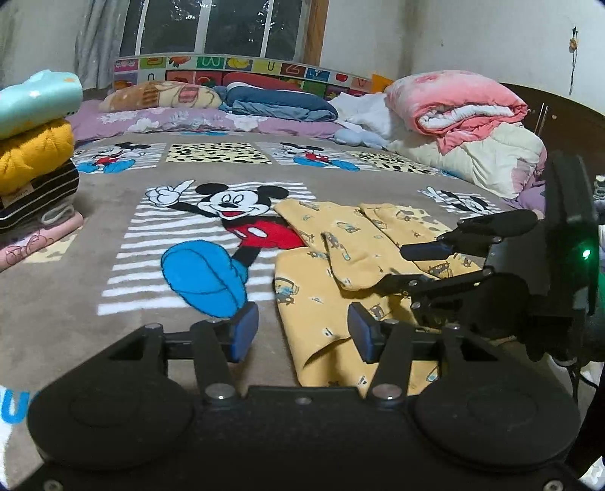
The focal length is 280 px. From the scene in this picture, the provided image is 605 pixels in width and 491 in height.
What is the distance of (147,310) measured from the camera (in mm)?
203

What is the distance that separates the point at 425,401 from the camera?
5.3 cm

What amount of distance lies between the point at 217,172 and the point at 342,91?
1538 millimetres

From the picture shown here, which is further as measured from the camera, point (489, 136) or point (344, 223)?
point (489, 136)

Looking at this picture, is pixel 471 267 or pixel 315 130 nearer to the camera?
pixel 471 267

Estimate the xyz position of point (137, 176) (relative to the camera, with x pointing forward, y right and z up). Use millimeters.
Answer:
(507, -350, 139)

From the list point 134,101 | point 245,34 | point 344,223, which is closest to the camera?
point 344,223

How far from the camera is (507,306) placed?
148 millimetres

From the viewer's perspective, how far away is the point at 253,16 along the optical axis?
1.307m

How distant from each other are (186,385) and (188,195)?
362 millimetres

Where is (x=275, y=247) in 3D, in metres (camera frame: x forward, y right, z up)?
(0.323, -0.033, -0.005)

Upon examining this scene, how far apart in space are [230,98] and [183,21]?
76.7 centimetres

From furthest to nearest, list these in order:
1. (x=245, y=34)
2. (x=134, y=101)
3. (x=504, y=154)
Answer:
1. (x=245, y=34)
2. (x=134, y=101)
3. (x=504, y=154)

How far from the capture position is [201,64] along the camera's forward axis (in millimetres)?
1339

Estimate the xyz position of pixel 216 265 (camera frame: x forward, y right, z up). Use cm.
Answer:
(27.6, -8.8, -2.3)

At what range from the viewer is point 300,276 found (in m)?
0.247

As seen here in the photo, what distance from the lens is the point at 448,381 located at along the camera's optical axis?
0.191 feet

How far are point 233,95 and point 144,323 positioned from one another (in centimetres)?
124.0

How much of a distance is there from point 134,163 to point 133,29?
4.268 ft

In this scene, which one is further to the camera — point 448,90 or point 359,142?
point 359,142

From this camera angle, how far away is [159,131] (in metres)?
1.027

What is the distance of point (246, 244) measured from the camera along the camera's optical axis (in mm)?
320

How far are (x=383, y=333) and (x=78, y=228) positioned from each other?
0.401 metres
